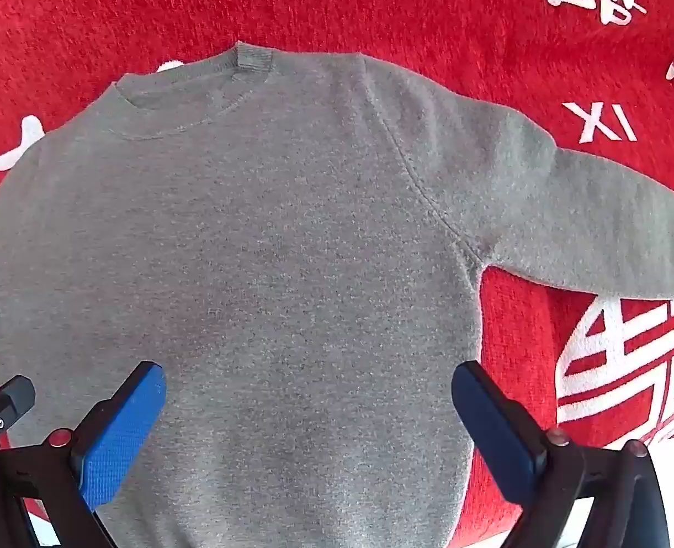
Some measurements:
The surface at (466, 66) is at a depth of 25.9 cm.
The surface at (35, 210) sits 21.4 cm from the camera.
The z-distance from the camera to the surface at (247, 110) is 23.5 cm.
